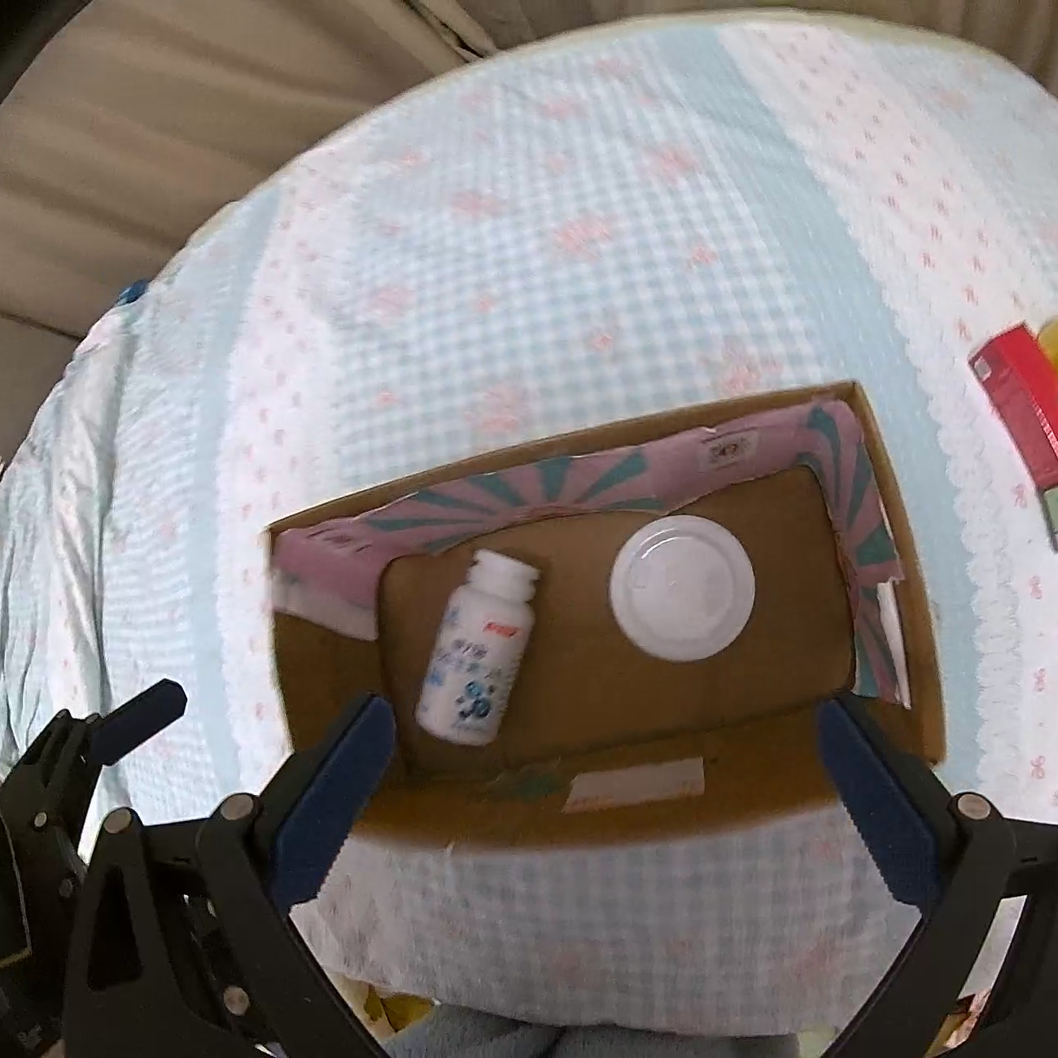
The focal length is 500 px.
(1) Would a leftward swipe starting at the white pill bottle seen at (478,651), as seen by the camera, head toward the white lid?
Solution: no
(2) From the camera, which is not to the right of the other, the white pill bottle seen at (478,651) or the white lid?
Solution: the white pill bottle
